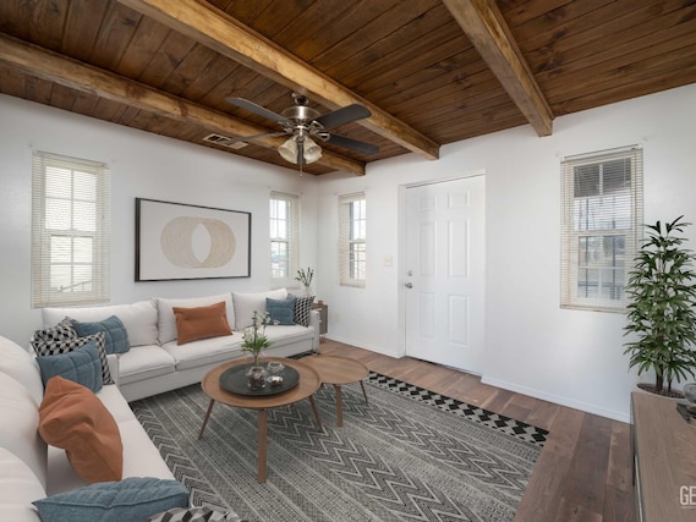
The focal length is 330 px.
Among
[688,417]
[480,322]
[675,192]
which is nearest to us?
[688,417]

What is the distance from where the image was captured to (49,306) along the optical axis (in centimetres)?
288

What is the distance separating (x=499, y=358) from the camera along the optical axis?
11.1 feet

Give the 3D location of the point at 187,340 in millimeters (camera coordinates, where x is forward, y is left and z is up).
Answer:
(3205, 1611, -795)

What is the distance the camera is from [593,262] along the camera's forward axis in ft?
9.65

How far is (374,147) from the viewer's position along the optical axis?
2605 millimetres

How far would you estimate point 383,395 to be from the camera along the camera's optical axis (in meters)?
3.07

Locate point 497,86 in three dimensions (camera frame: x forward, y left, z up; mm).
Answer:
(2513, -1123, 1324)

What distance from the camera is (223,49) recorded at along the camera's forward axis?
1786mm

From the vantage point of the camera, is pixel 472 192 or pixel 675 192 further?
pixel 472 192

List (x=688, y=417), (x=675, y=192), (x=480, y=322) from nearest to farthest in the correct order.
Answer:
(x=688, y=417) → (x=675, y=192) → (x=480, y=322)

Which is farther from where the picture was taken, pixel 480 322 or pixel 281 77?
pixel 480 322

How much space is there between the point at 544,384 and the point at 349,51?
10.7ft

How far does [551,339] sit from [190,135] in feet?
13.9

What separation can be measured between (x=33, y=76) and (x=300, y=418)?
3217 mm

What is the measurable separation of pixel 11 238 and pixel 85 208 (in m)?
0.61

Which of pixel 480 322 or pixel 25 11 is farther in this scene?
pixel 480 322

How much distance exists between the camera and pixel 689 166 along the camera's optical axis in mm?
2506

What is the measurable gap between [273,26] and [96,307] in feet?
9.48

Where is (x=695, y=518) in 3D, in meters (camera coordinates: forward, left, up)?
(1.12, -1.14, -0.85)

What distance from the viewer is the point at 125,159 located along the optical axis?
3.32 m

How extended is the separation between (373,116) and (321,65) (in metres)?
0.68

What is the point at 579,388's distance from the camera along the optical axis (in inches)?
116
